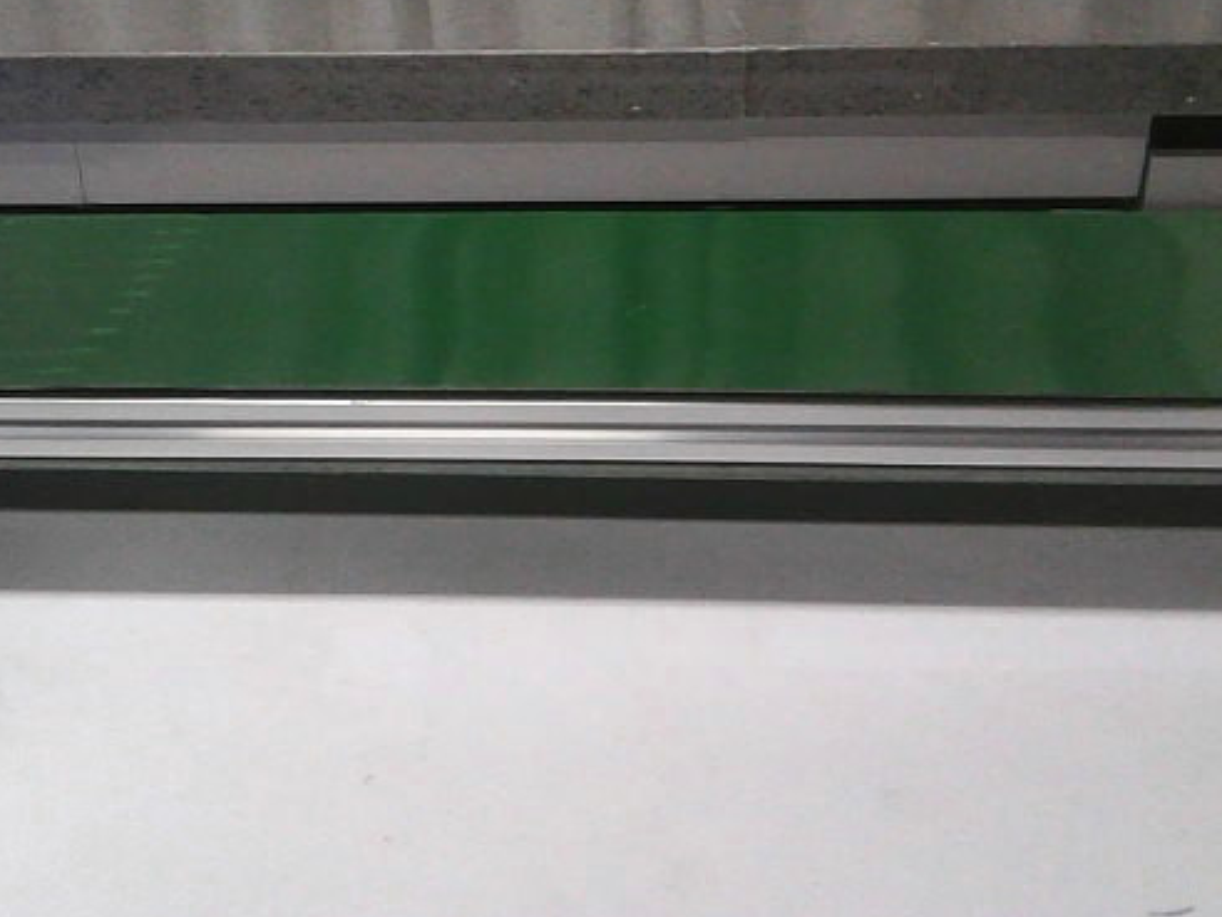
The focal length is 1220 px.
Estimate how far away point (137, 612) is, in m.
0.375
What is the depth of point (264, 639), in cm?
36.1
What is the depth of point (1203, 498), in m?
0.418
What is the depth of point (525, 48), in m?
0.648
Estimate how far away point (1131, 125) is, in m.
0.669
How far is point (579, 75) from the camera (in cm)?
65.0
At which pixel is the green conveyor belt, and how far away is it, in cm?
(810, 301), 40.5 cm
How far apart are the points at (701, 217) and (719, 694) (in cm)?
19.9
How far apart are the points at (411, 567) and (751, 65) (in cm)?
36.0
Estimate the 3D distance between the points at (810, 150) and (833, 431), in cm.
34.9
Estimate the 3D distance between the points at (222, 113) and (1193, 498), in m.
0.503
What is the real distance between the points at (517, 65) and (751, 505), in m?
0.316
